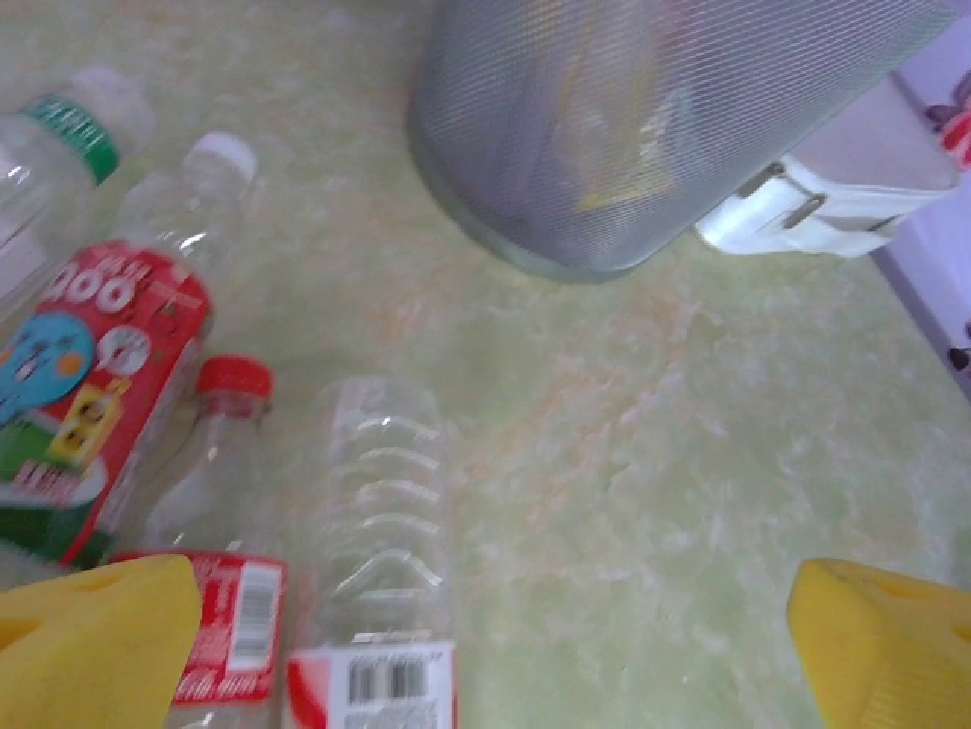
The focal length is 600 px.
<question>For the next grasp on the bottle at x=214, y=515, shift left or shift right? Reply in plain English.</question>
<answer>With respect to the fingers, the bottle at x=214, y=515 is located on the left.</answer>
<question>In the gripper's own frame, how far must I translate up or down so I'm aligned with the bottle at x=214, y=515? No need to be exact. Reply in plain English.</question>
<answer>The gripper's vertical error to the bottle at x=214, y=515, expressed in its own frame, is 0.08 m down.</answer>
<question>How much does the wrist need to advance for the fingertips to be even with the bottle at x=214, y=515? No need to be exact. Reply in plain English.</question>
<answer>The forward distance from the fingertips along the approach axis to the bottle at x=214, y=515 is 0.09 m.</answer>
